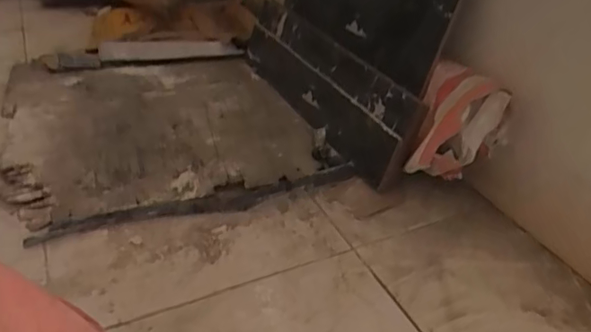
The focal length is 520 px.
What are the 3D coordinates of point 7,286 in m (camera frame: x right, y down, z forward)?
(-0.139, 0.058, 0.254)

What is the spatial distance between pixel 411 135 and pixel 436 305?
277mm

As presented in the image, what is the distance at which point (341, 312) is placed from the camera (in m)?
0.67

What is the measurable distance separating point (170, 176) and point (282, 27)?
540mm

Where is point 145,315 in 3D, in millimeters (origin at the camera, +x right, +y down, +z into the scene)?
(-186, 185, 649)

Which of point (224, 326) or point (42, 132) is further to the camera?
point (42, 132)

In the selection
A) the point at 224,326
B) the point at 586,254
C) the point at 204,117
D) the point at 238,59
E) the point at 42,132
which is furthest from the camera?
the point at 238,59

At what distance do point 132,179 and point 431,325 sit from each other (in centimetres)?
50.2

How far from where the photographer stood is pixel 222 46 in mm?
1309

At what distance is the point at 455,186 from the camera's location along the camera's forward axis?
0.90 m

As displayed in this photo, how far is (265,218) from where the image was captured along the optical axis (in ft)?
2.69

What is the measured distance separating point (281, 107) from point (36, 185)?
1.598ft

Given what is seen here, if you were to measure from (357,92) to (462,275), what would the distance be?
41.7cm

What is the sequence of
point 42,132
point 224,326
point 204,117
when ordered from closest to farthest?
1. point 224,326
2. point 42,132
3. point 204,117

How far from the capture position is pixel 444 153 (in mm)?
794

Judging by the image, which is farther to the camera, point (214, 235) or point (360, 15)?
point (360, 15)

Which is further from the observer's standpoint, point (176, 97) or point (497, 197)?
point (176, 97)

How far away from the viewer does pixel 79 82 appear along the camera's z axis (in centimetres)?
106.8

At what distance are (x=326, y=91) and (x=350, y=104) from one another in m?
0.08

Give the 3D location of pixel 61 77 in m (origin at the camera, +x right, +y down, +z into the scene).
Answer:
(-0.472, -0.178, 1.062)

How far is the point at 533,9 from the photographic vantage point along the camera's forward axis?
0.75 metres

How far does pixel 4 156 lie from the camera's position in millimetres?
853

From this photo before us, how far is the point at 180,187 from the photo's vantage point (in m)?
0.85
